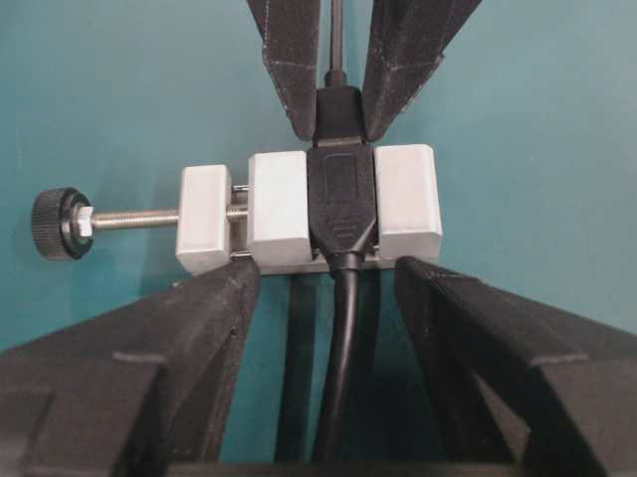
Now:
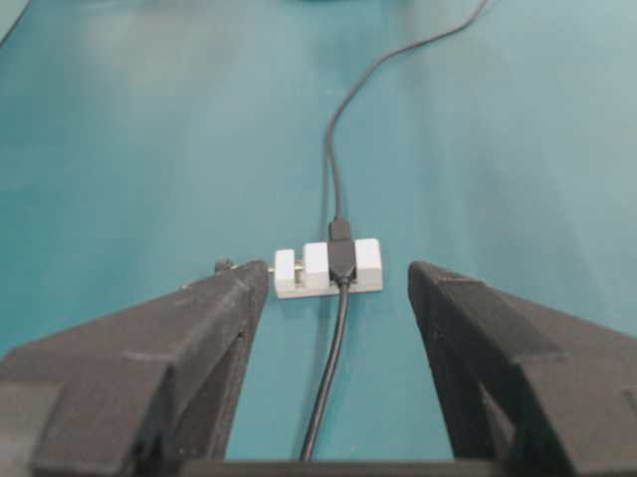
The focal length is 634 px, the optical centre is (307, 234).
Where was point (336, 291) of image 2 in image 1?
[328, 269]
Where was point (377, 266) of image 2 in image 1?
[429, 227]
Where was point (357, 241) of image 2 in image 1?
[381, 152]
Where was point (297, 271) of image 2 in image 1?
[234, 224]
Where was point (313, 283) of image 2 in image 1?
[271, 257]
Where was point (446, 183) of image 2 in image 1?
out of view
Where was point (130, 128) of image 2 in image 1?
out of view
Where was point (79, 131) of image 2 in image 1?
out of view
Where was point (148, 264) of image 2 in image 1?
out of view
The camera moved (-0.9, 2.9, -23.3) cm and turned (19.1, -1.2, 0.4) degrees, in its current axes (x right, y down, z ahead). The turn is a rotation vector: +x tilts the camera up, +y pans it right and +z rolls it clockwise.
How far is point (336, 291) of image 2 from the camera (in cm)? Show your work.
In image 1: (328, 269)
Lens distortion: small
Corrected for the turn = (328, 269) rotated by (-19.1, 1.2, -0.4) degrees = (345, 493)
Shift in y = 493 - 291 = 202 px
Pixels from centre = 493 - 234 = 259 px
Depth = (focal length · move down - pixels from centre · move ahead) / shift = (634 · 2.9 - 259 · (-23.3)) / 202 = (1838.6 - (-6034.7)) / 202 = 7873.3 / 202 = 39.0 cm
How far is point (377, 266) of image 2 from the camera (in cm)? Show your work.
In image 1: (429, 227)
Lens distortion: small
Corrected for the turn = (429, 227) rotated by (-19.1, 1.2, -0.4) degrees = (451, 445)
Shift in y = 445 - 266 = 179 px
Pixels from centre = 445 - 234 = 211 px
Depth = (focal length · move down - pixels from centre · move ahead) / shift = (634 · 2.9 - 211 · (-23.3)) / 179 = (1838.6 - (-4916.3)) / 179 = 6754.9 / 179 = 37.7 cm
